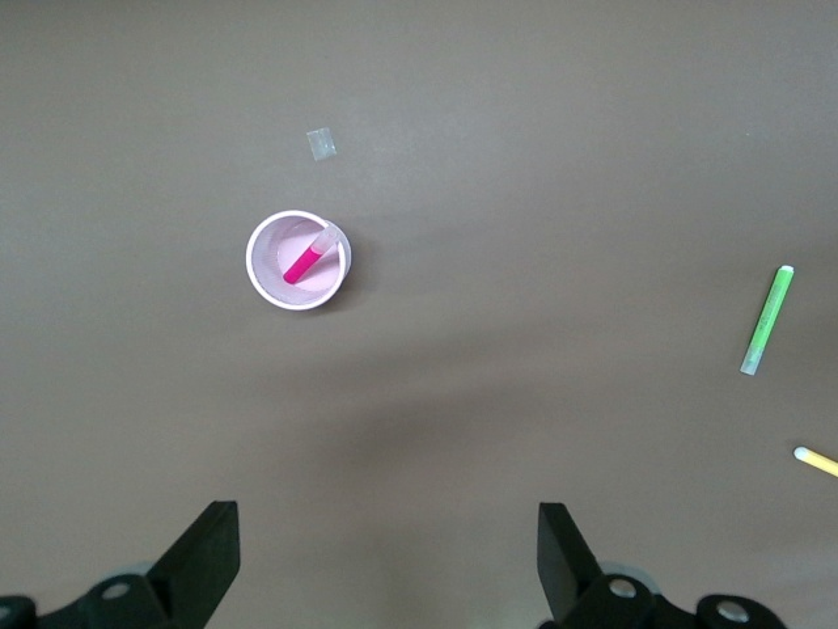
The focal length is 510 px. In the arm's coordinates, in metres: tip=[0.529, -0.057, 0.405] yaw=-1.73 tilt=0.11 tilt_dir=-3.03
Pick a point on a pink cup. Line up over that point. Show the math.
Pink cup: at (279, 275)
Going straight down, the gripper lands at: (403, 305)
Offset right in the image: about -0.131 m
Offset up in the image: about 0.039 m
Image right, in the arm's axes = (cos(yaw), sin(yaw)) = (cos(-1.73), sin(-1.73)) = (-0.159, -0.987)
Image up, in the arm's axes = (-sin(yaw), cos(yaw)) = (0.987, -0.159)
Move = offset right * image right + offset up * image up = -0.131 * (-0.159, -0.987) + 0.039 * (0.987, -0.159) = (0.059, 0.123) m
Target = tip + move = (0.529, -0.057) + (0.059, 0.123) = (0.588, 0.066) m
Distance to move = sqrt(0.059^2 + 0.123^2) = 0.136 m
Lined up to begin with (within 0.02 m)? 0.136 >= 0.02, so no
